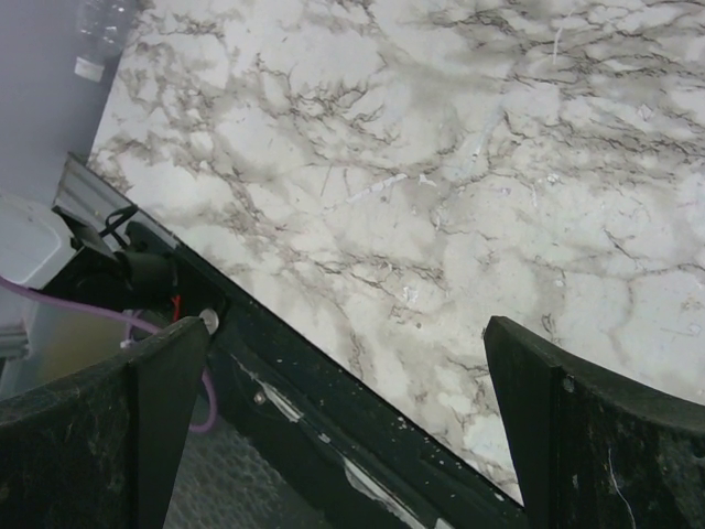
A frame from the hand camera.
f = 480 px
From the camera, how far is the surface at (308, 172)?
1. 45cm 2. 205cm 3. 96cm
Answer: 1. 45cm
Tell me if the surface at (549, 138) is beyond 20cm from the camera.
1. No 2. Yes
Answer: 2. Yes
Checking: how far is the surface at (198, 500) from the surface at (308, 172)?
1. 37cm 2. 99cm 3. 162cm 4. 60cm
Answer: 1. 37cm
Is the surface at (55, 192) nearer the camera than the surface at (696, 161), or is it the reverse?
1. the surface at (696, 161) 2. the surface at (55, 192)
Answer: 1. the surface at (696, 161)
